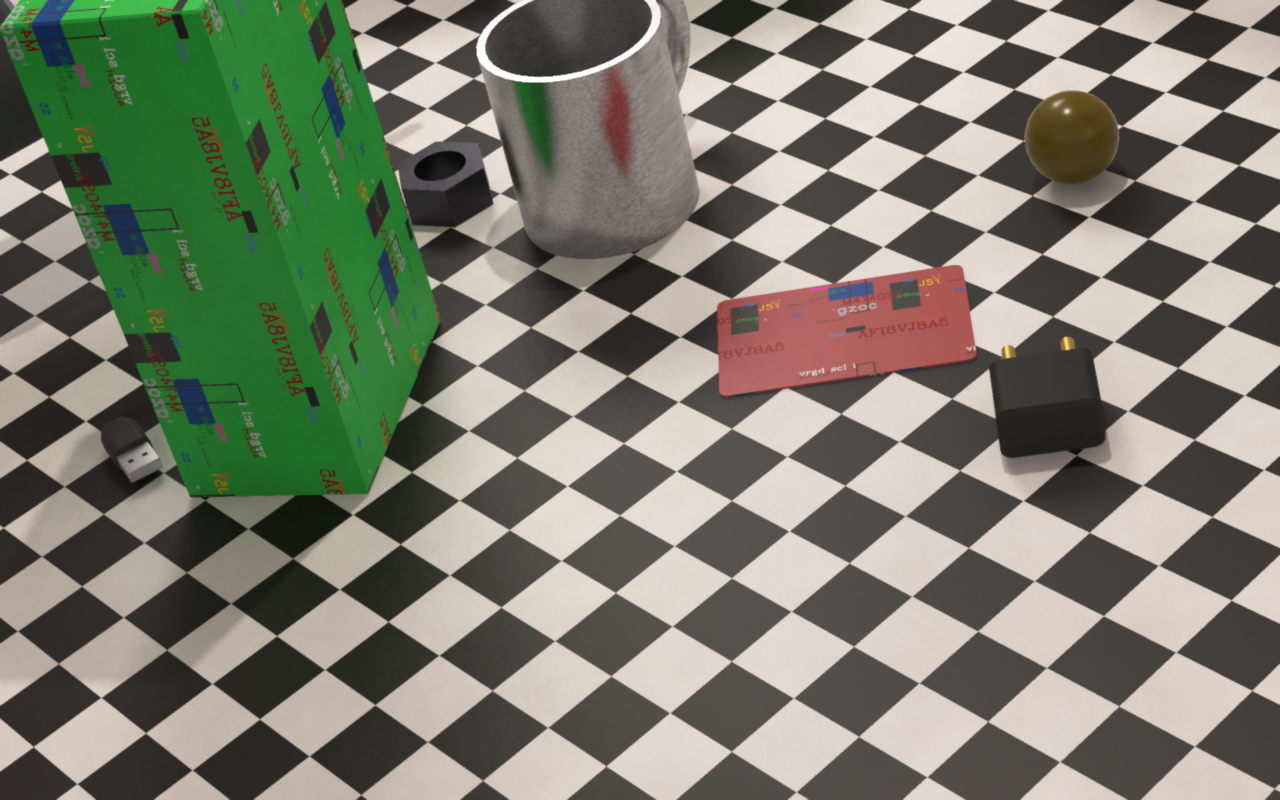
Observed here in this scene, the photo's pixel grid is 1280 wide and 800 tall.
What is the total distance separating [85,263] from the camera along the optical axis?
975mm

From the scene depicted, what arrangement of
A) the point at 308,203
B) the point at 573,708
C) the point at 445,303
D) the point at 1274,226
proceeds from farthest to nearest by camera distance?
the point at 445,303 > the point at 1274,226 > the point at 308,203 > the point at 573,708

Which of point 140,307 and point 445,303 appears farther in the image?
point 445,303

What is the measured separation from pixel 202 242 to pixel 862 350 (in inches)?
8.71

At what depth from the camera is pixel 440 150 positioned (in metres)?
0.95

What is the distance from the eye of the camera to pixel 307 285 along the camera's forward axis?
78.1 centimetres

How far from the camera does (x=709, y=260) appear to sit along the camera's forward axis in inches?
35.10

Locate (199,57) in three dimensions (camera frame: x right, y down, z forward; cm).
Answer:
(-12.8, -10.0, 72.3)

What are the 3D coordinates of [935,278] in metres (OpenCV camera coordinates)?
(0.102, -0.042, 0.855)

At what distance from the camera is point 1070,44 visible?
95.7 centimetres

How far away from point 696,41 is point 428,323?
0.20m

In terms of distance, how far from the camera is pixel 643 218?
2.950 ft

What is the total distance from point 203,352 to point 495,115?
6.17 inches

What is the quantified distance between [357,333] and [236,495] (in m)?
0.07

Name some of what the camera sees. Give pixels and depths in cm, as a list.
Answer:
- plug (130, 448): 85.9 cm
- ball (1071, 137): 86.1 cm

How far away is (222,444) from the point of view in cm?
82.3

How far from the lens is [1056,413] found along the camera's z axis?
762mm

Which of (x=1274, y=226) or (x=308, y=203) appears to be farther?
(x=1274, y=226)
